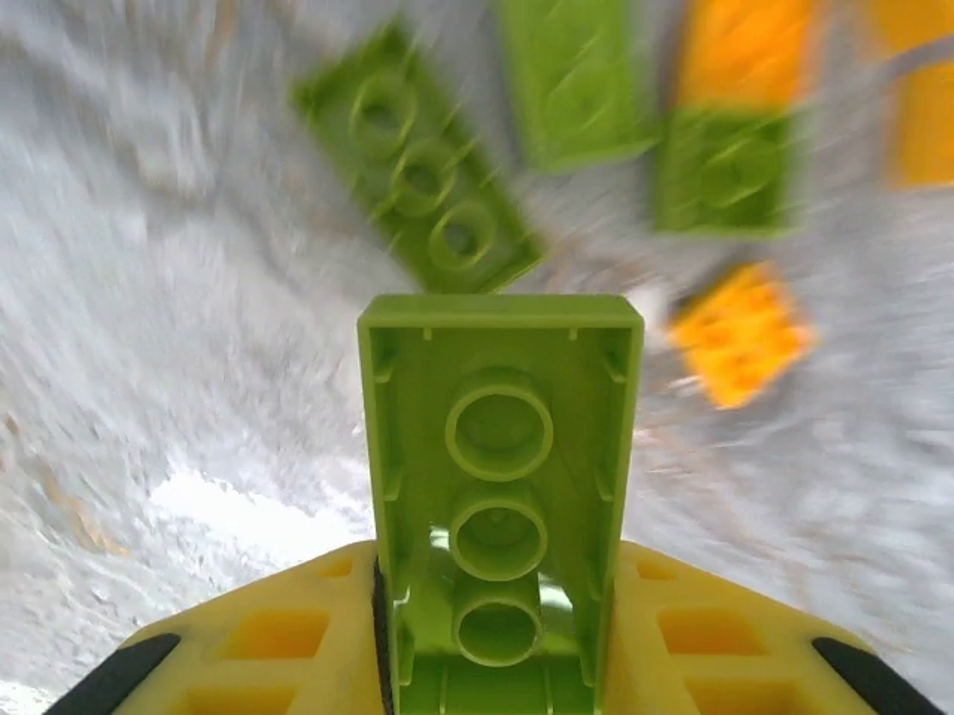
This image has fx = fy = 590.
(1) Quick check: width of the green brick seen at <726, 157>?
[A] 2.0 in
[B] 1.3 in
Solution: [B]
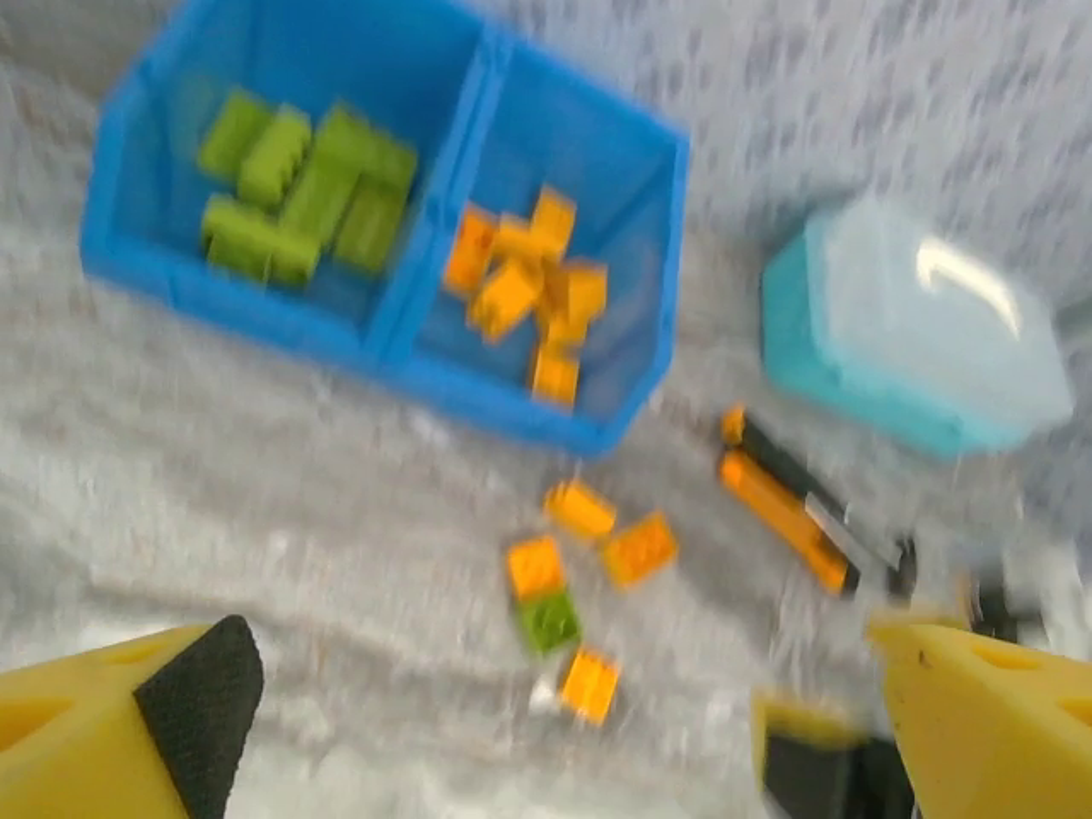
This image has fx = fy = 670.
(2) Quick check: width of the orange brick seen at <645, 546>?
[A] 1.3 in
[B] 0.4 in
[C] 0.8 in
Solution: [A]
